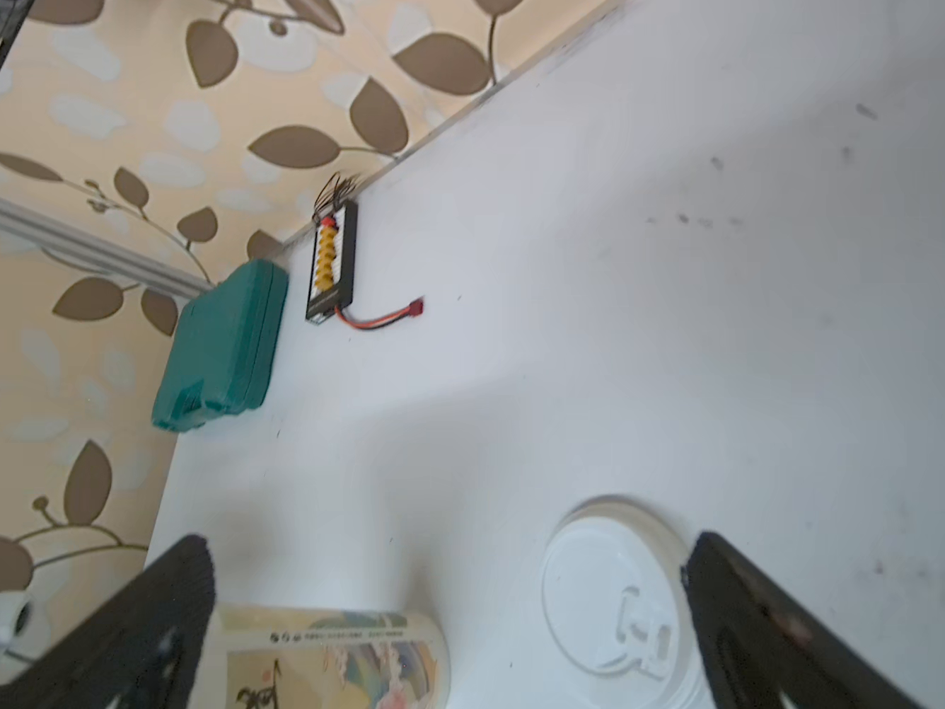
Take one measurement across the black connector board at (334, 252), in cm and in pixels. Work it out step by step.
Physical span ≈ 13.9 cm
Edges: (328, 318), (339, 203)
Apparent span = √((339 − 328)² + (318 − 203)²) = 116 px
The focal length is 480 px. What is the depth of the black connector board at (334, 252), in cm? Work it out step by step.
Depth = focal length × physical span / apparent span = 480 × 13.9 / 116 = 57.5 cm
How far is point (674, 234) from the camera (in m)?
0.298
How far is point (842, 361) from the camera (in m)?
0.221
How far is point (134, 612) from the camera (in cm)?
7.5
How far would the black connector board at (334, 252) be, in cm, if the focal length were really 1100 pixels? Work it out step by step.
Depth = focal length × physical span / apparent span = 1100 × 13.9 / 116 = 131.8 cm
